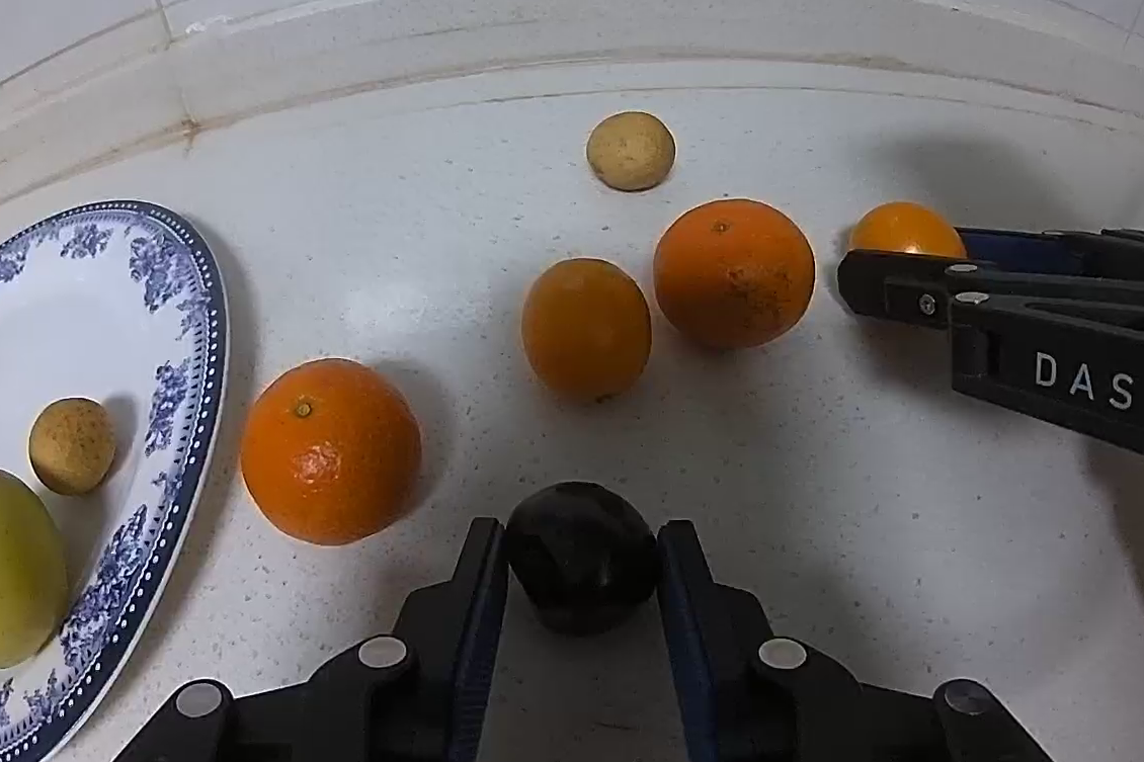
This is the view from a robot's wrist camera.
<question>Measure the width of the tan round fruit at (632, 151) from the image.</question>
<answer>approx. 2.9 centimeters</answer>
<question>Can you tell whether the dark round fruit at (581, 556) is broader than 1.5 centimeters? Reply YES or NO.</question>
<answer>YES</answer>
<question>which is nearer, the speckled white worktop at (792, 604) or the tan round fruit at (632, 151)</question>
<answer>the speckled white worktop</answer>
<question>Who's closer to the camera, the blue-patterned plate at (83, 290) or the dark round fruit at (581, 556)?</question>
<answer>the dark round fruit</answer>
